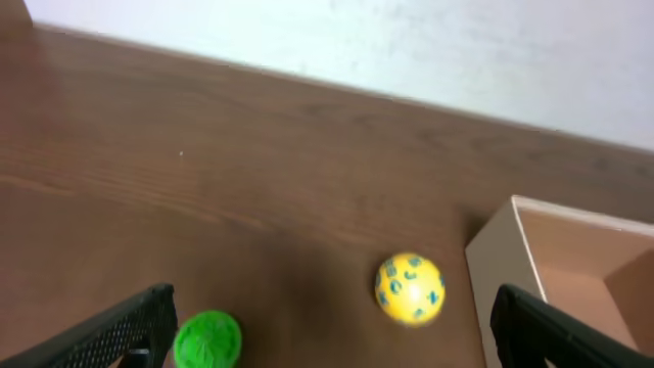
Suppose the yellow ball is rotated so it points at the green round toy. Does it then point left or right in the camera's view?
left
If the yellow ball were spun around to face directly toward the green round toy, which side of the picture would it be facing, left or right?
left
